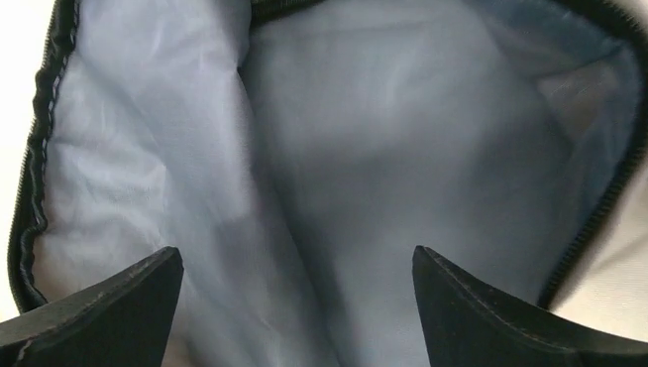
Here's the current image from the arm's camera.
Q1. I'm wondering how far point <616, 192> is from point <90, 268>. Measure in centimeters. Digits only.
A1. 22.1

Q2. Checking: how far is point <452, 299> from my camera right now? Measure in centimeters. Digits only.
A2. 10.7

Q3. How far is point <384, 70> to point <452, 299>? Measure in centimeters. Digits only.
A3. 9.8

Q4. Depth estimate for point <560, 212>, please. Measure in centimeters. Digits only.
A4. 16.1

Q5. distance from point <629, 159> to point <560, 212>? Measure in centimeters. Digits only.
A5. 2.9

